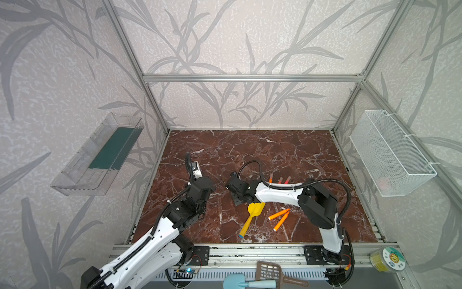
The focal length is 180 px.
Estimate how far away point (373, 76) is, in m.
0.925
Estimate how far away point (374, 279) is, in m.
0.713
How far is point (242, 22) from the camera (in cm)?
79.0
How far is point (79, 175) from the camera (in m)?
0.618
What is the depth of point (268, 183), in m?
0.619
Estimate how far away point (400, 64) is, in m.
0.773
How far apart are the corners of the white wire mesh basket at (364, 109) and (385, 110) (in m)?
0.093
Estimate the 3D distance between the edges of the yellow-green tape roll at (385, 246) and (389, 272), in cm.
8.6
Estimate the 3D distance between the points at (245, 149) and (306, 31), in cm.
69.6
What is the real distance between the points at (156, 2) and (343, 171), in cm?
123.9
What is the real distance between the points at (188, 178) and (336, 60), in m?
1.021
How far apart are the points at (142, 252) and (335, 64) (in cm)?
113.5
